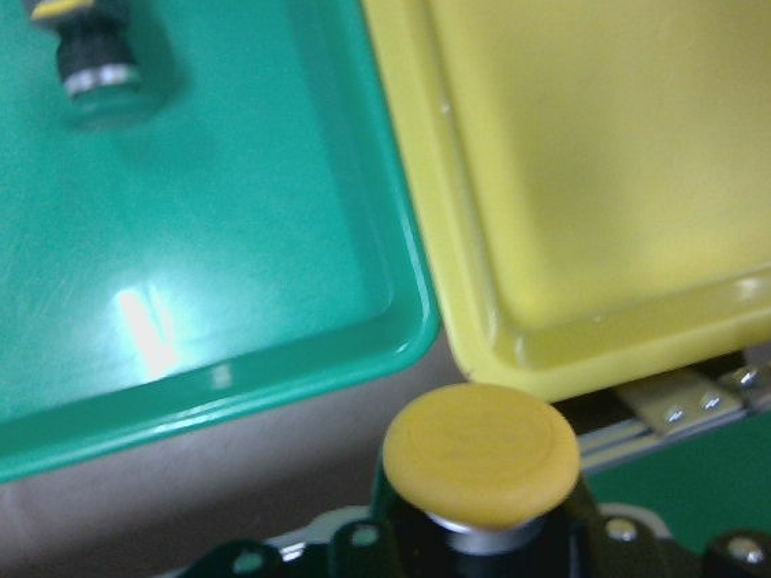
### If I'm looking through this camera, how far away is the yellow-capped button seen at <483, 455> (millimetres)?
122

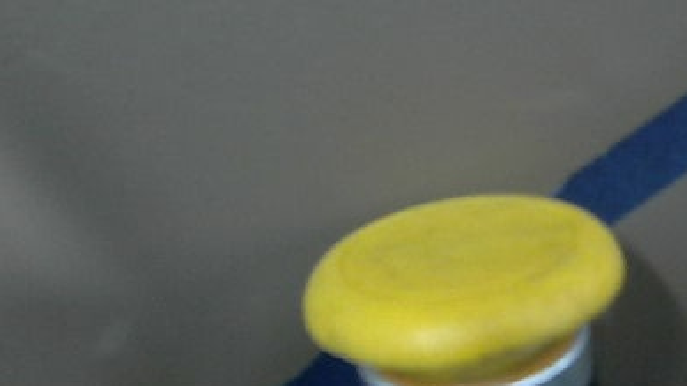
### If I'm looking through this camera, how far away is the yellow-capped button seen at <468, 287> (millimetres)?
103

